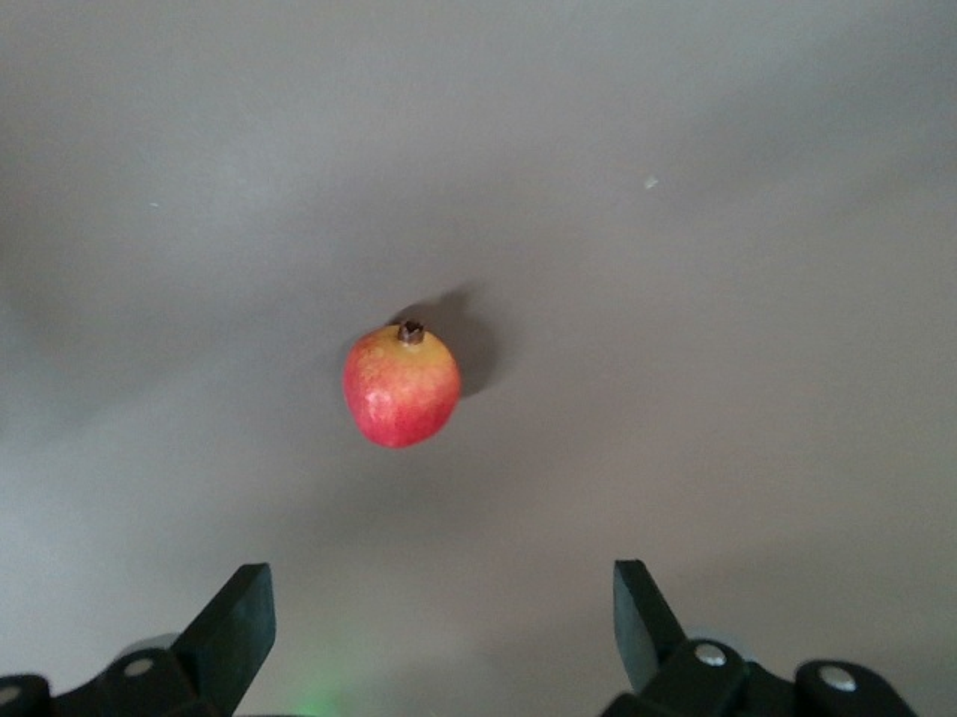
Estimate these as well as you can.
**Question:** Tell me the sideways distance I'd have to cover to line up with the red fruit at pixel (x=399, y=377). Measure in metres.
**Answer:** Left by 0.037 m.

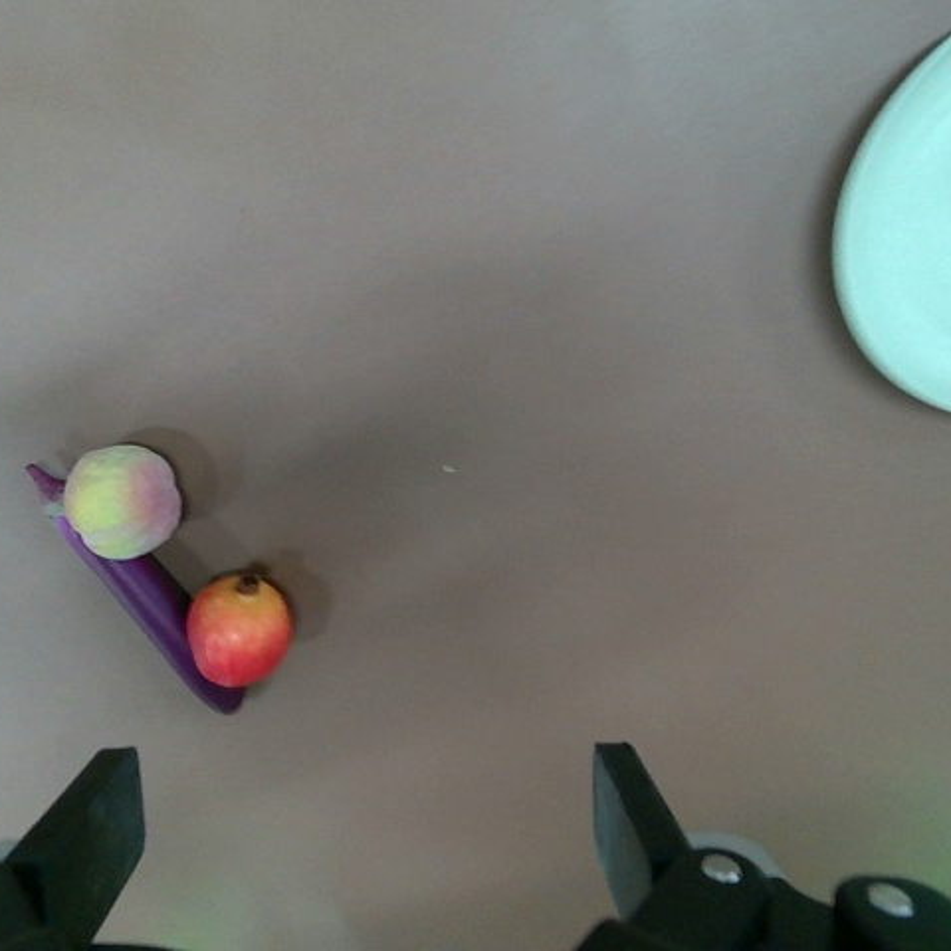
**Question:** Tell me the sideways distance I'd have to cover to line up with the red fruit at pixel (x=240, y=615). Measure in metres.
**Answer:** Left by 0.112 m.

